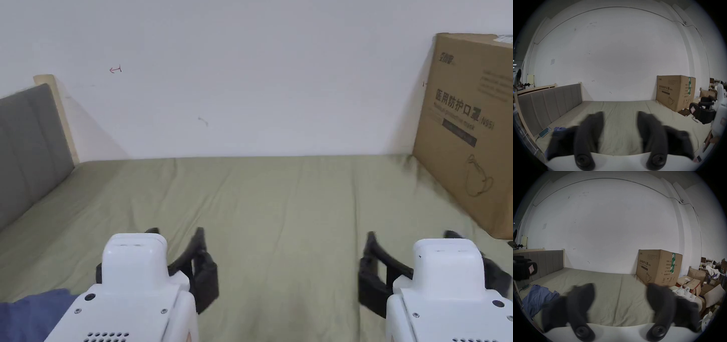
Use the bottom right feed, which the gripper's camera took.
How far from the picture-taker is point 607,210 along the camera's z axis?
3.334 ft

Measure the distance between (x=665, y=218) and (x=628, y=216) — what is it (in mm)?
1043

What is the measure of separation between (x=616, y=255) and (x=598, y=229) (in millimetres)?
580

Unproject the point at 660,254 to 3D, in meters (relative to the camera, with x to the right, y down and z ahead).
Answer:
(0.441, -0.026, 0.597)

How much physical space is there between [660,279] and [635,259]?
2.074ft

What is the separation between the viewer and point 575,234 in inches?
38.81

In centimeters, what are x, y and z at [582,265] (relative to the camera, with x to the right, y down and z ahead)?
(-70.5, 17.4, 106.4)

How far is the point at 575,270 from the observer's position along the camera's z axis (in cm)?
93.4

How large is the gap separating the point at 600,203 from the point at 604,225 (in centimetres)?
54.1

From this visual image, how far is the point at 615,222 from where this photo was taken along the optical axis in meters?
1.067

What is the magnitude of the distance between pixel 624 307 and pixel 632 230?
1.165 meters

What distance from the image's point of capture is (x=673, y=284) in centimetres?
66.8

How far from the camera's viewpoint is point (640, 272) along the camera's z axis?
1034 millimetres

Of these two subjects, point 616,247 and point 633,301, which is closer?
point 633,301

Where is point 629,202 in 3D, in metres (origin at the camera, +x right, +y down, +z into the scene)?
(0.204, -1.189, 1.038)

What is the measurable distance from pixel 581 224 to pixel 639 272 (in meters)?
1.419

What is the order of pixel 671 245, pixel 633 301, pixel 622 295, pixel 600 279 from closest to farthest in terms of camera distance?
pixel 633 301, pixel 622 295, pixel 600 279, pixel 671 245

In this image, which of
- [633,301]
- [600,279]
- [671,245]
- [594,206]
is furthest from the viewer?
[671,245]

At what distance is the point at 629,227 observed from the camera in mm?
1107

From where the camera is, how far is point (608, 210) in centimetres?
101.9

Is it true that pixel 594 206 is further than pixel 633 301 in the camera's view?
Yes

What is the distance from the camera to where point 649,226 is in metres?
1.144
